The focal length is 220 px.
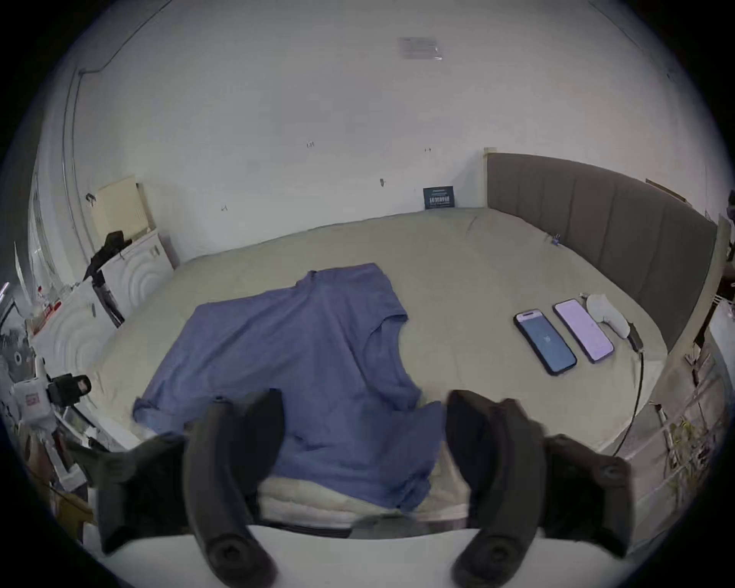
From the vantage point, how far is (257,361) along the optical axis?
38.9 cm

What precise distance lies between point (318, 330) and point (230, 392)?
21.9cm

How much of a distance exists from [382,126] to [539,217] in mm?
863

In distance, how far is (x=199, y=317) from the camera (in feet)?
1.810

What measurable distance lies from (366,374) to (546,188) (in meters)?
0.832

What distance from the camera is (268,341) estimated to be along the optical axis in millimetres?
430

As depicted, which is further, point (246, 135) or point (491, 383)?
point (246, 135)

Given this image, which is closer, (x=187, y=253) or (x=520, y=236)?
(x=520, y=236)

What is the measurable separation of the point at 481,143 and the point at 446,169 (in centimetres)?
27.7

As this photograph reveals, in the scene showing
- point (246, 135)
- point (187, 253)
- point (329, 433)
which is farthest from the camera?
point (187, 253)

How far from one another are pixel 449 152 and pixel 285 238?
1020 millimetres

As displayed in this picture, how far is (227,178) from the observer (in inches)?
39.71

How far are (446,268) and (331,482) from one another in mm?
530

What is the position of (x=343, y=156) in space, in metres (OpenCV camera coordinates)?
(-0.125, -0.726, 0.997)

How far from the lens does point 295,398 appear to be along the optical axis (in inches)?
12.27

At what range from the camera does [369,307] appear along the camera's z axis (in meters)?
0.460

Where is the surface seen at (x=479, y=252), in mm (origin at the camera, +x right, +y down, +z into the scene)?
(337, -126, 592)

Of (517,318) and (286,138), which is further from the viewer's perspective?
(286,138)

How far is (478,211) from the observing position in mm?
944

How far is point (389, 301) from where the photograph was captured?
0.469 meters

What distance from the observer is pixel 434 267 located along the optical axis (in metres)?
0.567

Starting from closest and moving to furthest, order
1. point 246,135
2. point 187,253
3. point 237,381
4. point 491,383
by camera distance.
point 491,383 < point 237,381 < point 246,135 < point 187,253

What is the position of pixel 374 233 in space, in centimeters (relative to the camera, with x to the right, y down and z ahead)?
(3.0, -25.4, 88.0)
